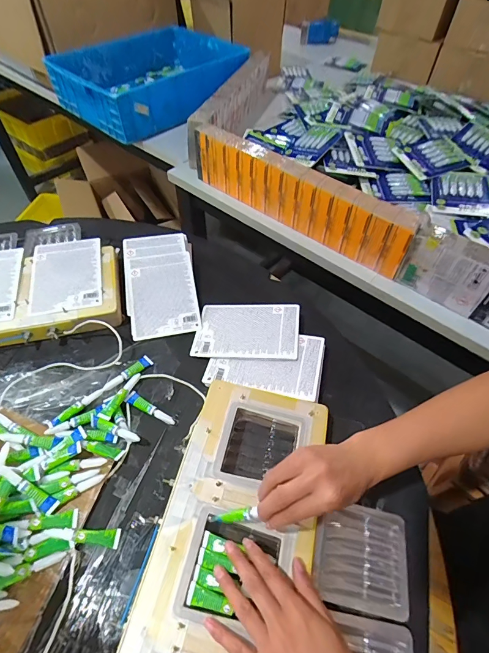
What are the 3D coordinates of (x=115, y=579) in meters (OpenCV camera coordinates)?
(-0.144, 0.283, 0.389)

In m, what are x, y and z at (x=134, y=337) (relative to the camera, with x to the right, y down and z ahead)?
(-0.182, 0.020, 0.586)

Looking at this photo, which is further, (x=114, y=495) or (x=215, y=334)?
(x=215, y=334)

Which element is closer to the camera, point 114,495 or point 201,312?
point 114,495

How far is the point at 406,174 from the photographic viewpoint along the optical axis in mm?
821

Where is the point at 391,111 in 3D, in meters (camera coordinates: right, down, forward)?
(0.407, -0.593, 1.003)

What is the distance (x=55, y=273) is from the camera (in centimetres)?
61.5

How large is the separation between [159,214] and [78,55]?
1.708 feet

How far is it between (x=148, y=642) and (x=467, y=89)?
1.54 metres

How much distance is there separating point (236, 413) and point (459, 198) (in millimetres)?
676

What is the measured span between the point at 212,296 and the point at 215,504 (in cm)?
40.8

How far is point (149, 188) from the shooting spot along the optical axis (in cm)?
152.5

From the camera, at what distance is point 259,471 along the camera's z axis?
437 mm

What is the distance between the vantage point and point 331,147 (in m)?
0.85

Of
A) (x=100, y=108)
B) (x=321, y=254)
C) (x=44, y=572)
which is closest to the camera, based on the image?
(x=44, y=572)

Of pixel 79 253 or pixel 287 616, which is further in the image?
pixel 79 253

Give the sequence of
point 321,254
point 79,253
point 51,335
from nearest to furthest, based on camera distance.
point 51,335 < point 79,253 < point 321,254

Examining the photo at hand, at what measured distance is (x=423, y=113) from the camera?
1.02 meters

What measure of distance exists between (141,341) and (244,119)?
789mm

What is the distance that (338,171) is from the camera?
32.62 inches

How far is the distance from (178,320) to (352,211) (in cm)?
36.2

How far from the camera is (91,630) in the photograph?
1.182 ft

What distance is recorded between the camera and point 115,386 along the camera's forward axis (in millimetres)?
525
